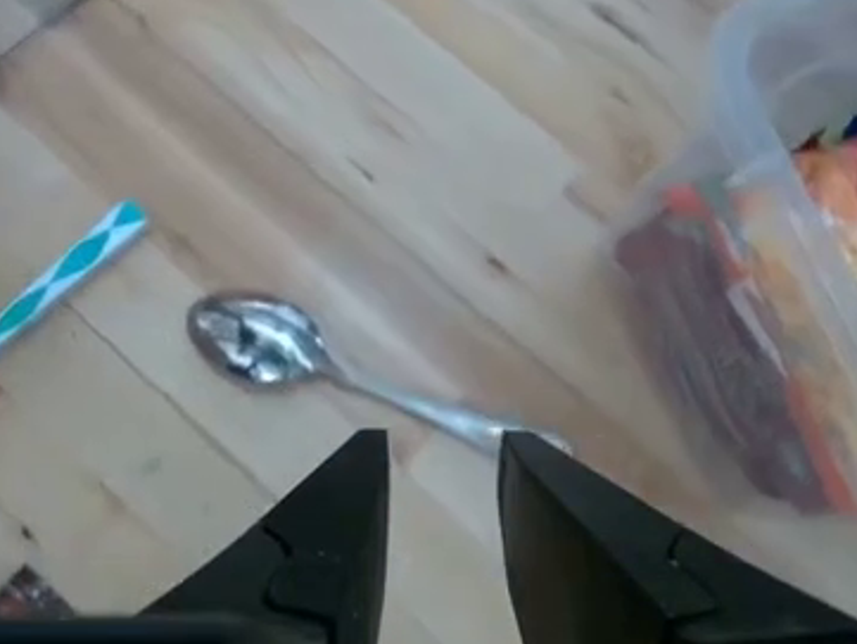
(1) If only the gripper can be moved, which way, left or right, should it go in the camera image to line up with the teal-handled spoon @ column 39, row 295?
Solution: left
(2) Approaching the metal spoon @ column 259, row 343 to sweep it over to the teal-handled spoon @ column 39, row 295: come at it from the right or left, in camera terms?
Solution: right
